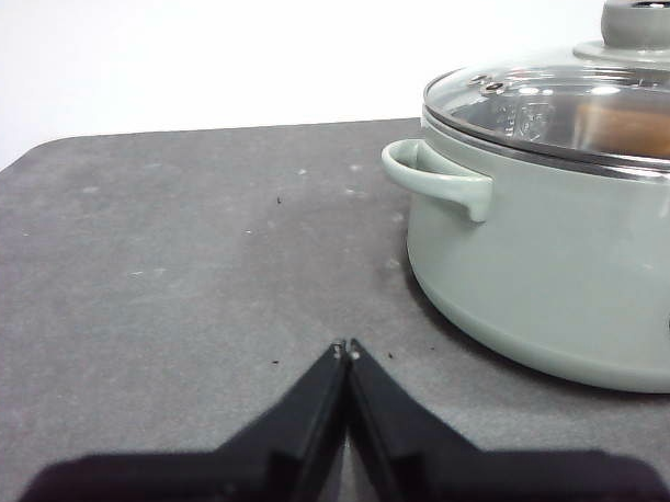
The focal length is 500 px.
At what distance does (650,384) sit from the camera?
24.9cm

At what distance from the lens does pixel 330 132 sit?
730 millimetres

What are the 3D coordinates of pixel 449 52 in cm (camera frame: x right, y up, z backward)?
(17.1, 29.9, -75.0)

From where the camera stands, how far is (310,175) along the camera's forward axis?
58.7 centimetres

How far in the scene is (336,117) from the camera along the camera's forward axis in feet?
2.59

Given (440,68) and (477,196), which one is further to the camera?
(440,68)

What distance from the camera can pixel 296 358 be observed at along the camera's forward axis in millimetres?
315

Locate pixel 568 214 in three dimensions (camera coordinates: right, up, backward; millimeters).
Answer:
(106, 17, -224)

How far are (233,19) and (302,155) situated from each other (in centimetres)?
22.9

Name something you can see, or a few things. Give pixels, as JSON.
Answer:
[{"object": "corn", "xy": [628, 127]}]

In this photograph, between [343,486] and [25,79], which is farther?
[25,79]

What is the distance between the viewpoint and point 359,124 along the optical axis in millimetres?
756

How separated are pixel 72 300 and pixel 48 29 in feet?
1.65

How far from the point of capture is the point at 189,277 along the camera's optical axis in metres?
0.40

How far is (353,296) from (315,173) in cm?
25.5

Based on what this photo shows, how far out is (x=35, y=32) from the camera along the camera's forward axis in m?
0.69

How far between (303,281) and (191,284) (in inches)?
3.43
